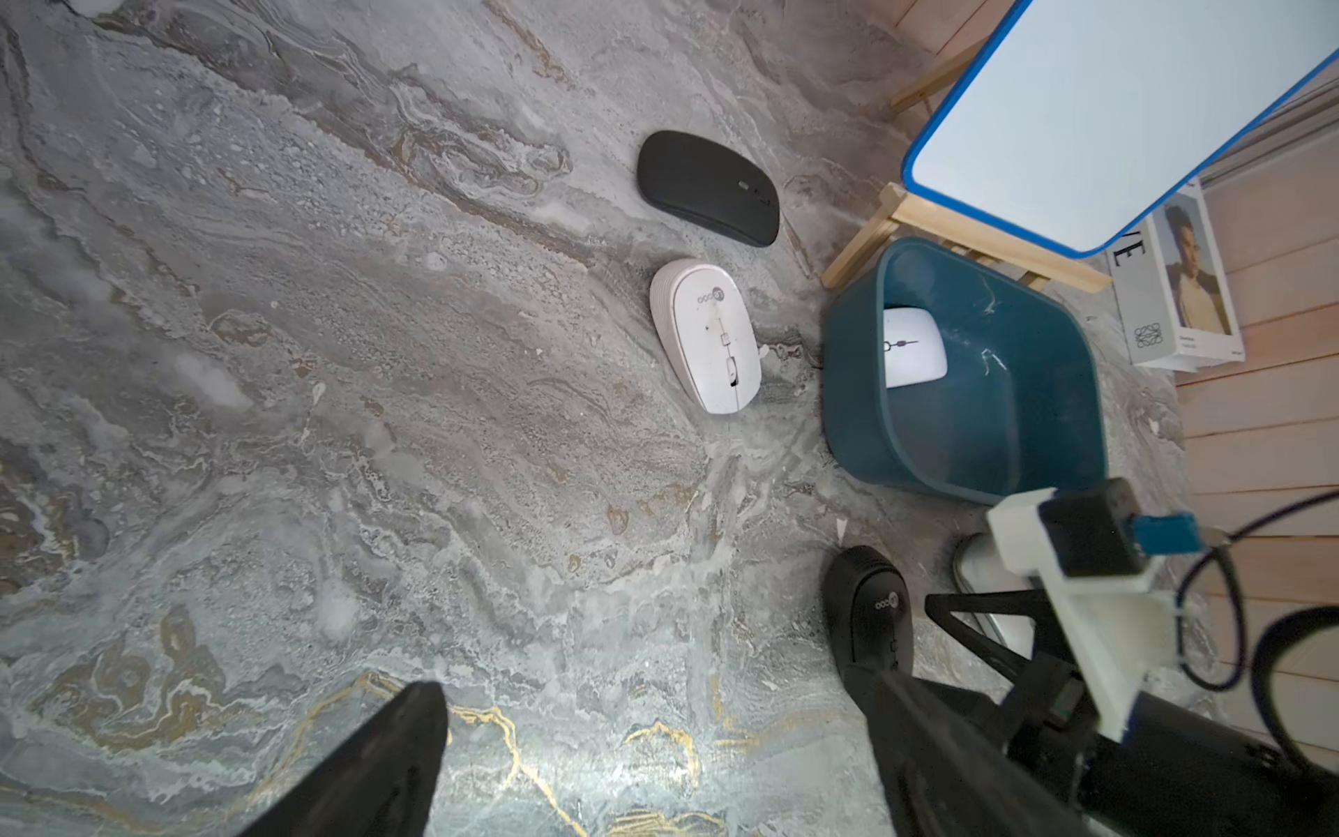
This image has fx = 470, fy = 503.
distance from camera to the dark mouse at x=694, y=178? 31.3 cm
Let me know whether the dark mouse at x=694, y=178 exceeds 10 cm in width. No
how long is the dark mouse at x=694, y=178 10.6 cm
